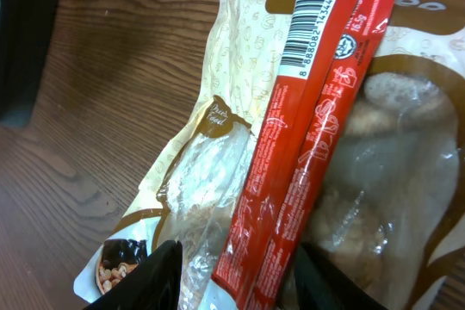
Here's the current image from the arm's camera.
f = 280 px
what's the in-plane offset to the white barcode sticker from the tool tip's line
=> Shift it 2.1 centimeters right and 6.3 centimeters up.
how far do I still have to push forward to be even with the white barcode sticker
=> Around 2.7 centimeters forward.
